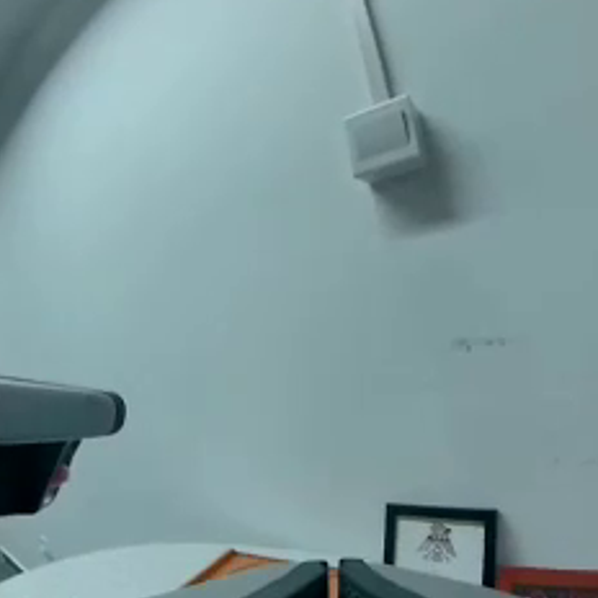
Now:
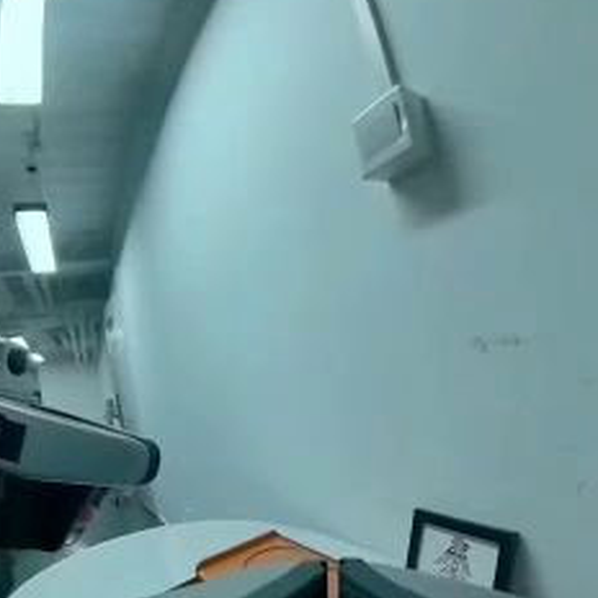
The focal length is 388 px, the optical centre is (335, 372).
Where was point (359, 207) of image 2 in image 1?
[337, 208]
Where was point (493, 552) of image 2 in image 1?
[479, 532]
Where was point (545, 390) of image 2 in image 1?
[527, 383]
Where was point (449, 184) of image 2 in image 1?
[442, 192]
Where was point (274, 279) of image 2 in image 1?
[198, 271]
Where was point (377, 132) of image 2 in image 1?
[377, 135]
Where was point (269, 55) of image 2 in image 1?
[217, 30]
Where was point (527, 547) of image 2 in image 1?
[505, 521]
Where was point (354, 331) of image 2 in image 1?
[312, 330]
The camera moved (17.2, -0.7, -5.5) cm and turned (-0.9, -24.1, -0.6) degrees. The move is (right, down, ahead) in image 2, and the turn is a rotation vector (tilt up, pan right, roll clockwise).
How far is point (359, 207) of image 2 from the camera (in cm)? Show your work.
Match in image 1: (337, 208)
Lens distortion: too large to triangulate
Estimated depth ≈ 52.9 cm
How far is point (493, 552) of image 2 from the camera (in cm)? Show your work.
Match in image 1: (479, 532)
Lens distortion: too large to triangulate
Estimated depth ≈ 39.8 cm
